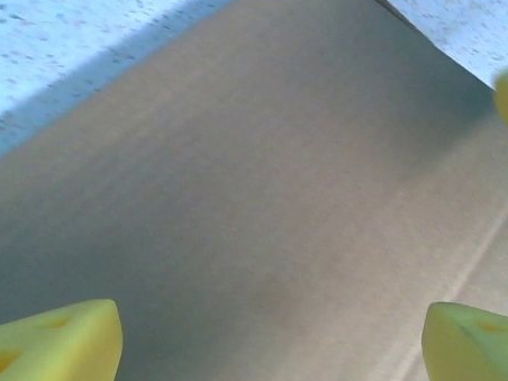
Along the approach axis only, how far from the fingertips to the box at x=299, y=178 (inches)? 3.4
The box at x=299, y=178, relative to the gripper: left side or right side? right
